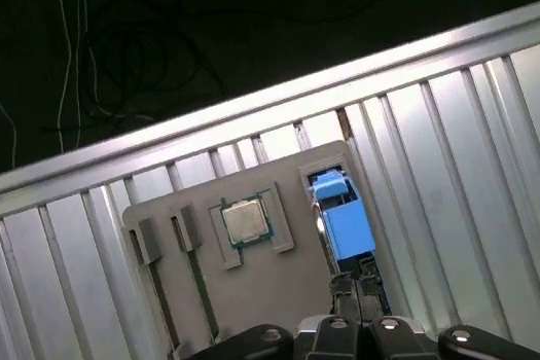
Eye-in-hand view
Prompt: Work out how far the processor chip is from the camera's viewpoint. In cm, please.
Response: Approx. 34 cm.

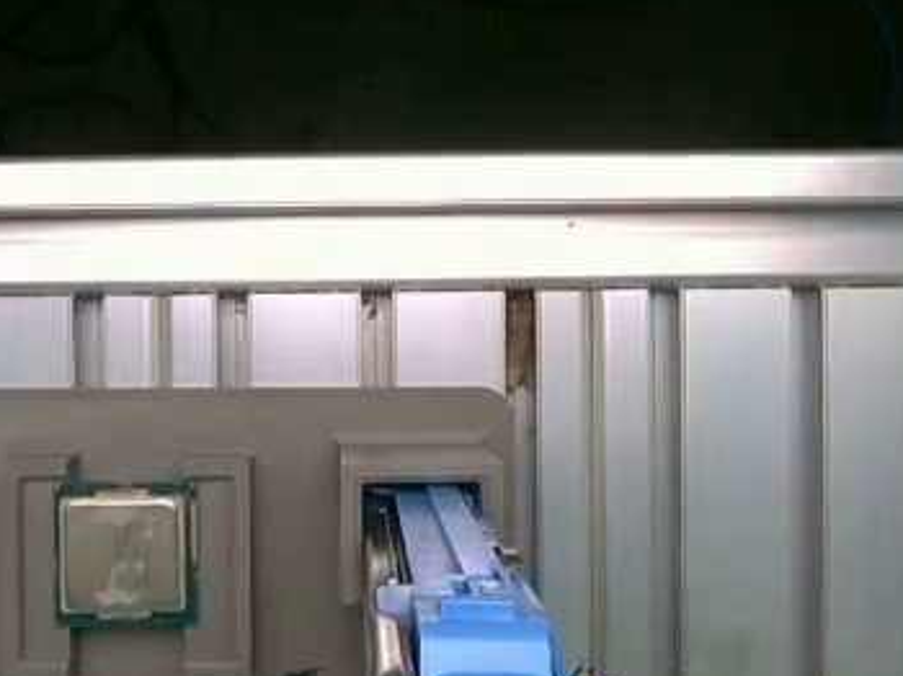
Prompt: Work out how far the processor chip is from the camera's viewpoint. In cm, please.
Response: Approx. 26 cm.

